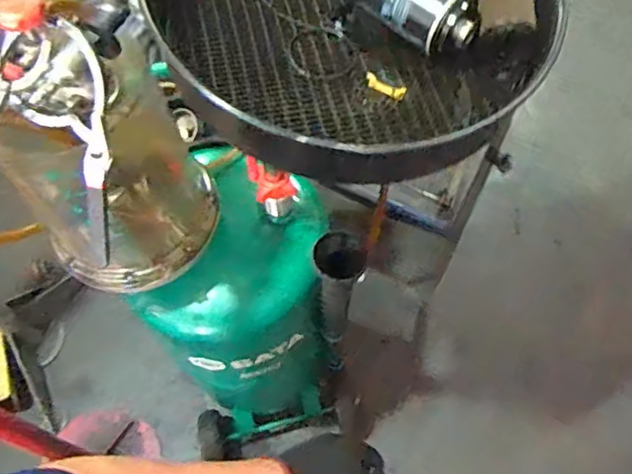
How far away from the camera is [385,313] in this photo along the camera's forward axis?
68.85 inches

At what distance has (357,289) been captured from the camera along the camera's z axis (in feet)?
5.86

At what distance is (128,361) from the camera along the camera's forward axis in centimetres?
181.9

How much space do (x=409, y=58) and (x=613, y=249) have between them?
1445 mm

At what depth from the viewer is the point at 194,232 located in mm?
892

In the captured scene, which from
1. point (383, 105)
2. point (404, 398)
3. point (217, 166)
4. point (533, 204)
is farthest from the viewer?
point (533, 204)

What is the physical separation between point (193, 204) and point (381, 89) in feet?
1.23

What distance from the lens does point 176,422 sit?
1695 millimetres

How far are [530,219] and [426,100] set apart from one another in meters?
1.37

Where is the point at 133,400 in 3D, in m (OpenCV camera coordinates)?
(-0.509, 0.461, 1.799)

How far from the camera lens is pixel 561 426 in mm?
1674

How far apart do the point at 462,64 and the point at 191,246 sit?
1.518 ft

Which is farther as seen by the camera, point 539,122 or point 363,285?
point 539,122

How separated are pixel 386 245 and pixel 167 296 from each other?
0.86m

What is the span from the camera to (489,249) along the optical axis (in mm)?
1802

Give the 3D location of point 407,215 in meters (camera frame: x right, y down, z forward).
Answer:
(0.262, -0.061, 1.717)

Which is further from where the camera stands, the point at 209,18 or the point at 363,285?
the point at 363,285

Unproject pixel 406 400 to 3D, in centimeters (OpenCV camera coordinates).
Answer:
(24.7, 44.5, 166.7)

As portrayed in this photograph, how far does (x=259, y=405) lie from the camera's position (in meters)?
1.52

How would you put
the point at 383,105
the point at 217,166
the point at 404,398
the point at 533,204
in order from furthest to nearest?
the point at 533,204, the point at 404,398, the point at 217,166, the point at 383,105

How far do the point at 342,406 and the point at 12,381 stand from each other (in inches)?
34.15

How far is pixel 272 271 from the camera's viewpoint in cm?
101.0

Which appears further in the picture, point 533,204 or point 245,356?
point 533,204
